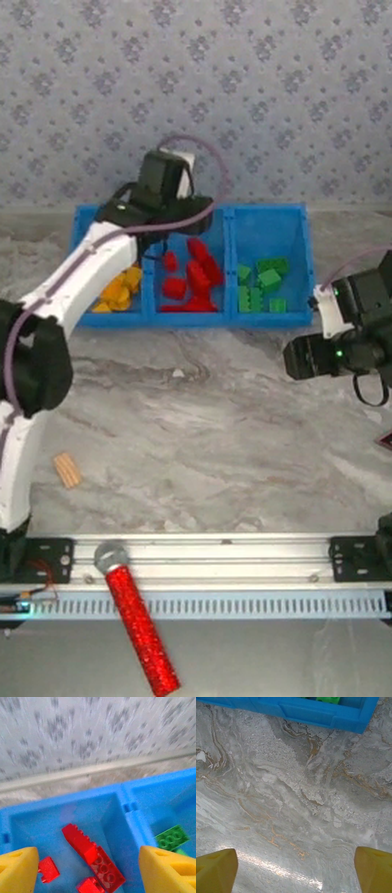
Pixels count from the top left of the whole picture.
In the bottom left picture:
Is the tool tip left of the green brick near (171,837)?
=> Yes
What is the forward (approach-axis) distance from the jaw tips to the green brick near (171,837)? Roughly is fine.
=> 15 centimetres
